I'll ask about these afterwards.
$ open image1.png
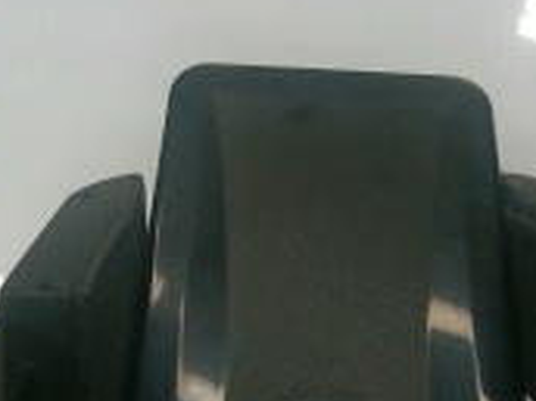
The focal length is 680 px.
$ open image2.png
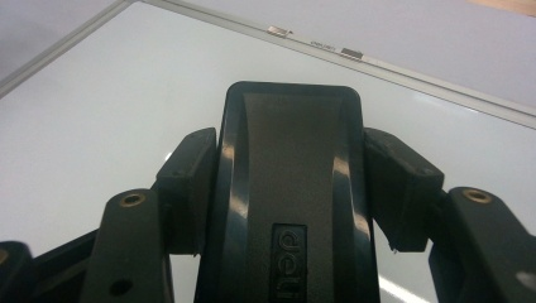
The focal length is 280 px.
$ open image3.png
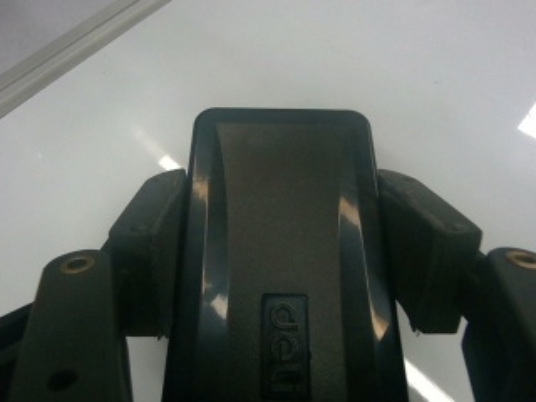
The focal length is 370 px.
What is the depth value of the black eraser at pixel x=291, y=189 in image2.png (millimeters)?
85 millimetres.
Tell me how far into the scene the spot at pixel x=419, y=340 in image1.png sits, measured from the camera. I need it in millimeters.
83 millimetres.
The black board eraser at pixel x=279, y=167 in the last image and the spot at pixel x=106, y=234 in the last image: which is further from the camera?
The spot at pixel x=106, y=234 in the last image.
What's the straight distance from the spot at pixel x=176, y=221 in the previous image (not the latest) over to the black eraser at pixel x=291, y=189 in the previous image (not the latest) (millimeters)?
35 millimetres.
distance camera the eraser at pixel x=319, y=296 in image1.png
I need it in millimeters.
86 millimetres.
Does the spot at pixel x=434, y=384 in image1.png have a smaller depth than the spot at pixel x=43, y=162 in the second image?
Yes.
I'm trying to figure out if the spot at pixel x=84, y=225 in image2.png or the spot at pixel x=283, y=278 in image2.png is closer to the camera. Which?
The spot at pixel x=283, y=278 in image2.png.
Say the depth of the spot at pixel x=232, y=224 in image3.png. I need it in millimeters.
87 millimetres.
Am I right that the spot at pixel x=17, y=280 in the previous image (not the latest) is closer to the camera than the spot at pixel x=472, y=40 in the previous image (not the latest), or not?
Yes.
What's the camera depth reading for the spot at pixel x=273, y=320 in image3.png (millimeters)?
77 millimetres.
